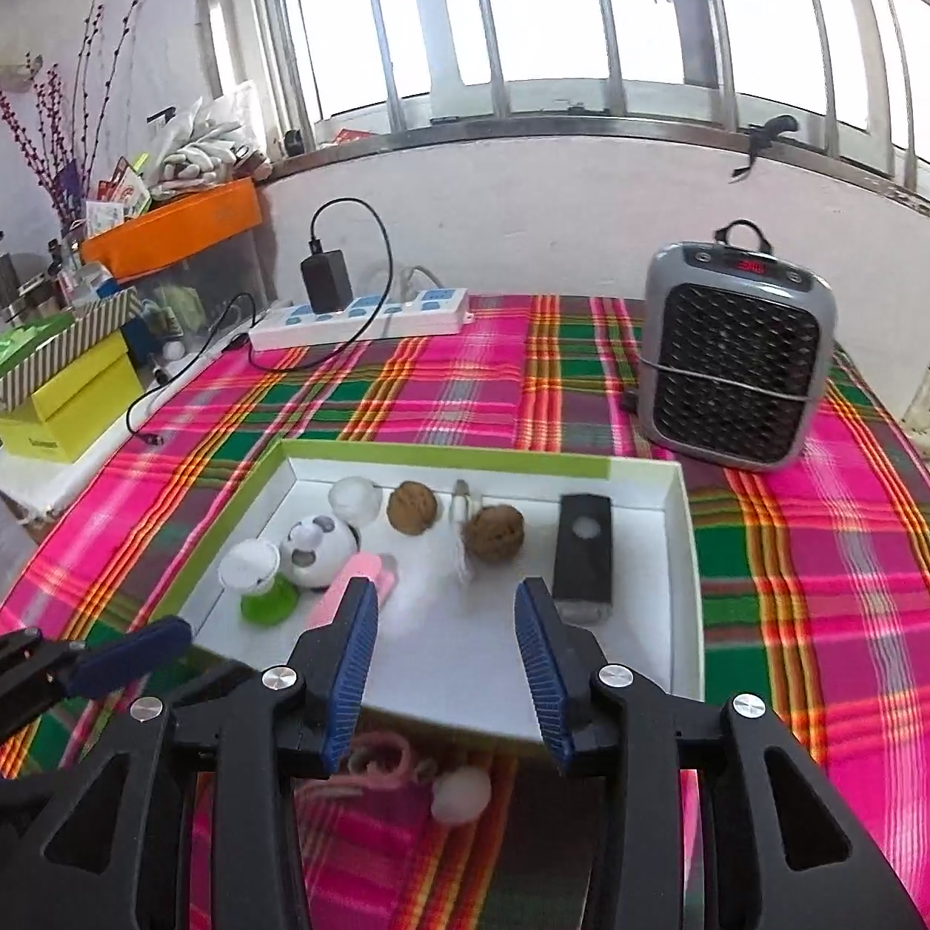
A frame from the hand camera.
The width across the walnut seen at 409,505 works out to 1 in.
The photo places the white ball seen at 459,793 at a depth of 5 in.
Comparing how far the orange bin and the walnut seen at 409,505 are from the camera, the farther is the orange bin.
